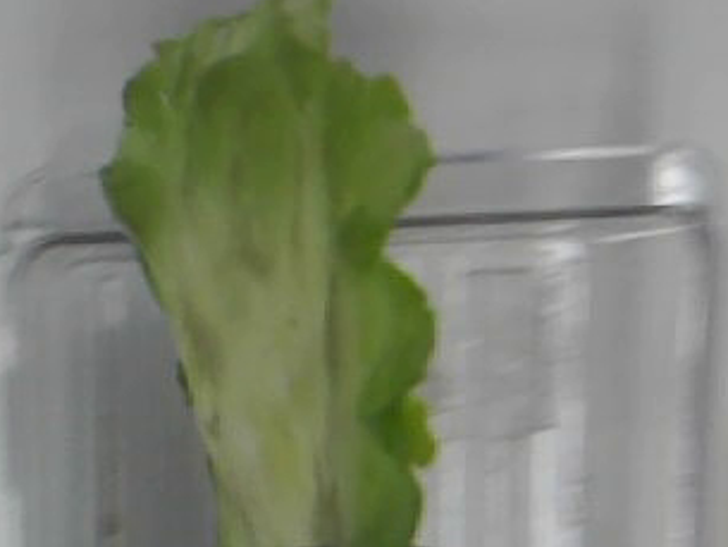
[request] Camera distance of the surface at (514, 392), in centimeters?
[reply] 27.2 centimeters.
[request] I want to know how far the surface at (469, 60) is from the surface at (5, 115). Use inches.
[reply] 3.9 inches.
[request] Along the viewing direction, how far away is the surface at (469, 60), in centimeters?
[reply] 26.4 centimeters.
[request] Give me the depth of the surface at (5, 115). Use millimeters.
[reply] 243 millimeters.
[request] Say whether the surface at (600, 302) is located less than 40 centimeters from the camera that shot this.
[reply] Yes.
